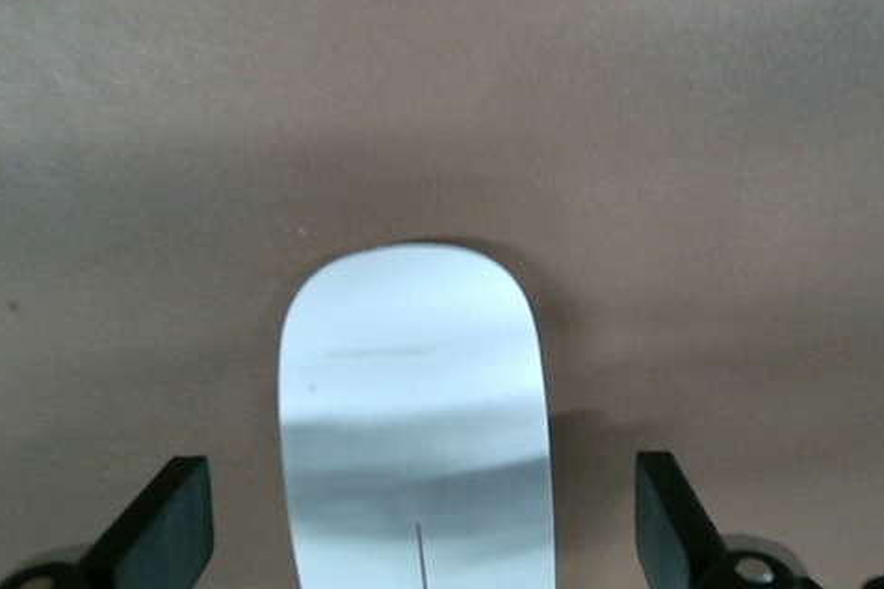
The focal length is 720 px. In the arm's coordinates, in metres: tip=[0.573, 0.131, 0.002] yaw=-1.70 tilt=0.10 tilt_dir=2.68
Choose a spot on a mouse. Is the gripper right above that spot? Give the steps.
Mouse: at (415, 431)
Going straight down, the gripper lands at: (426, 467)
Error right in the picture ~ -0.001 m
Error up in the picture ~ 0.011 m
Picture right, in the arm's axes = (cos(yaw), sin(yaw)) = (cos(-1.70), sin(-1.70)) = (-0.129, -0.992)
Picture up, in the arm's axes = (-sin(yaw), cos(yaw)) = (0.992, -0.129)
Move = error right * picture right + error up * picture up = -0.001 * (-0.129, -0.992) + 0.011 * (0.992, -0.129) = (0.011, 0.000) m
Goal = tip + move = (0.573, 0.131) + (0.011, 0.000) = (0.584, 0.131) m
Distance to move = sqrt(0.011**2 + 0.000**2) = 0.011 m
Lined up (within 0.02 m)? 0.011 < 0.02, so yes
